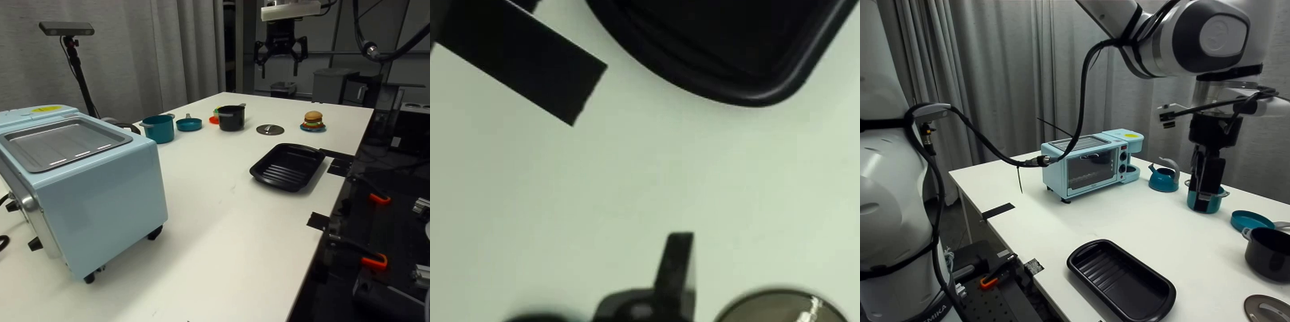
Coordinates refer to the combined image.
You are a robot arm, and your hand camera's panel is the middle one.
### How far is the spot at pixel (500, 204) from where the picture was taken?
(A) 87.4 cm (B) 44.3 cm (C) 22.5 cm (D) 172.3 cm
B

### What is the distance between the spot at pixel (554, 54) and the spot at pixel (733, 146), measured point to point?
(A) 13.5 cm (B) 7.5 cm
A

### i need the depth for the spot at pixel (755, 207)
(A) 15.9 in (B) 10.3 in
A

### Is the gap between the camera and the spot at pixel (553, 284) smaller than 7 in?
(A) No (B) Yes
A

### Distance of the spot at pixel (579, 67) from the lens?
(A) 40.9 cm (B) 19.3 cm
A

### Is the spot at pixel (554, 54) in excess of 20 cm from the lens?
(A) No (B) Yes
B

